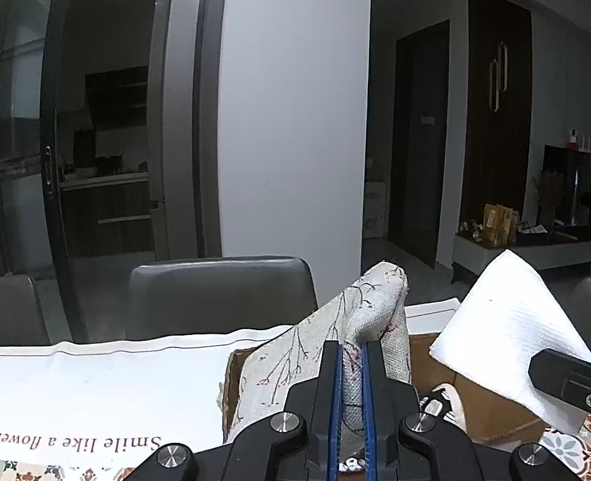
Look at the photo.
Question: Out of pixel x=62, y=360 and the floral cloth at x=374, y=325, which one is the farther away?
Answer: pixel x=62, y=360

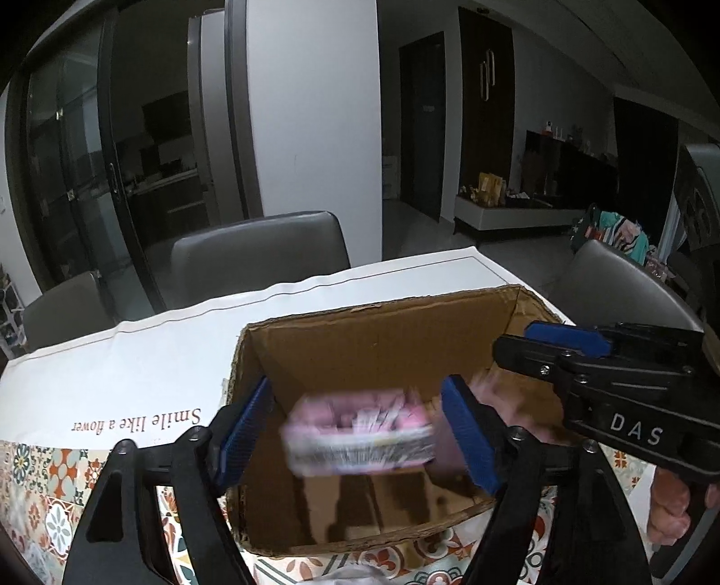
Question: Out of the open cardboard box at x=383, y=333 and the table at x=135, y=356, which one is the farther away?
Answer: the table

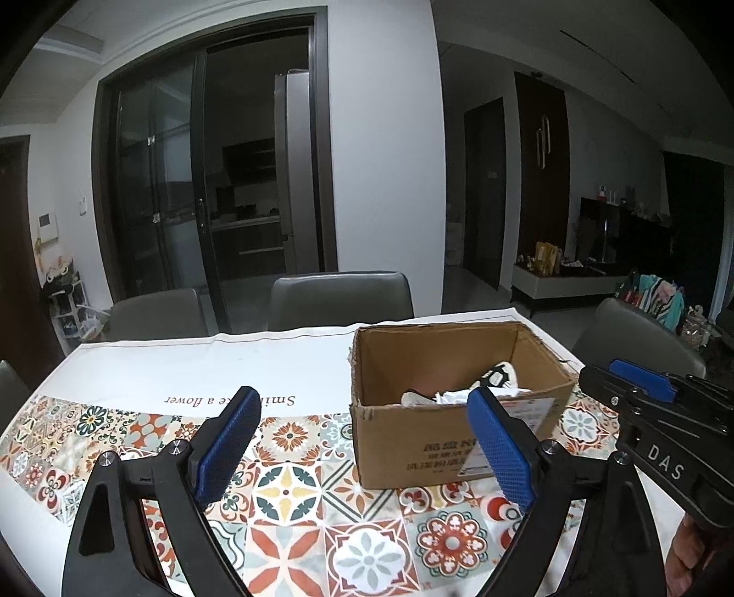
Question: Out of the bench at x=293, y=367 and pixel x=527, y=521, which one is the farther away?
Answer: the bench at x=293, y=367

